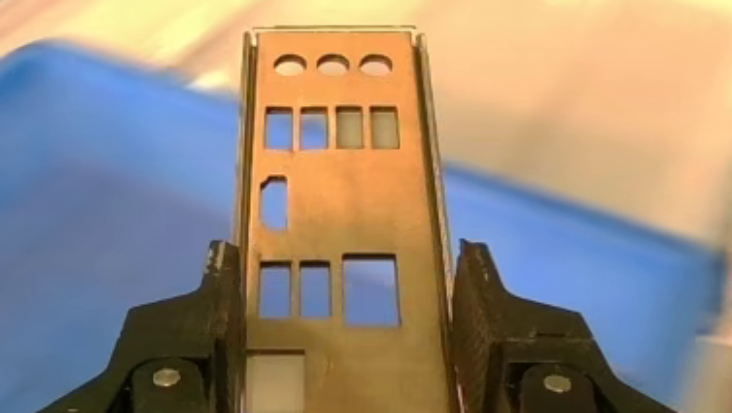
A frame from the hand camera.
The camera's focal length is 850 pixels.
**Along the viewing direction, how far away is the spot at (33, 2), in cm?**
61.3 cm

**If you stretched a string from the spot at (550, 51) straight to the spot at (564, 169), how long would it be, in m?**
0.119 m

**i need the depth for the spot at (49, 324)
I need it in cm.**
39.6 cm

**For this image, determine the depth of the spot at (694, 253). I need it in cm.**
30.5 cm

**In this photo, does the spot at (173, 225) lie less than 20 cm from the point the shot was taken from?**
no

